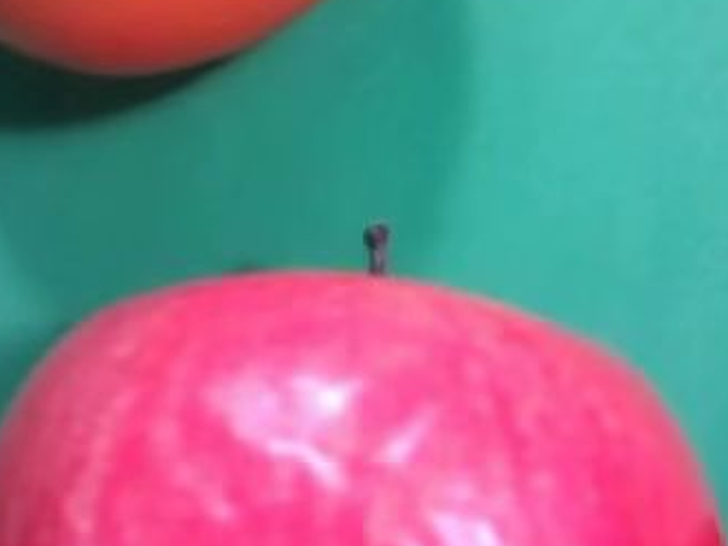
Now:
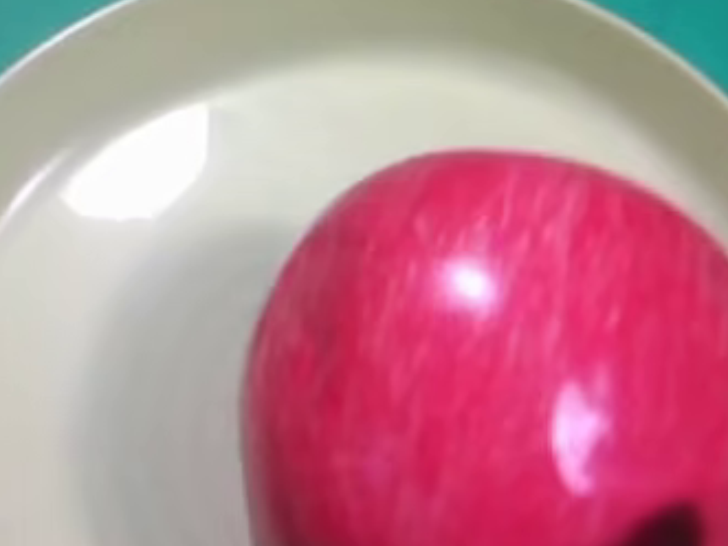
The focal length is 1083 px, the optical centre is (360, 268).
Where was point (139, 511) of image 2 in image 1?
out of view
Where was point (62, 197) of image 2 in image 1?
out of view
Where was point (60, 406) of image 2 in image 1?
out of view
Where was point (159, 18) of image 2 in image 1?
out of view
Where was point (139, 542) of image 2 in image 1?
out of view
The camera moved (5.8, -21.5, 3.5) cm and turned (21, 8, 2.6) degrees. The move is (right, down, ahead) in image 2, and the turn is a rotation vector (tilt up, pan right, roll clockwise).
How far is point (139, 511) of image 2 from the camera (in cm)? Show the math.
Same point in image 1: out of view, so can't triangulate
Depth by eye ≈ 19.8 cm
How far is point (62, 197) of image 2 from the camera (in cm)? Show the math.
Same point in image 1: out of view, so can't triangulate
Depth by eye ≈ 21.5 cm
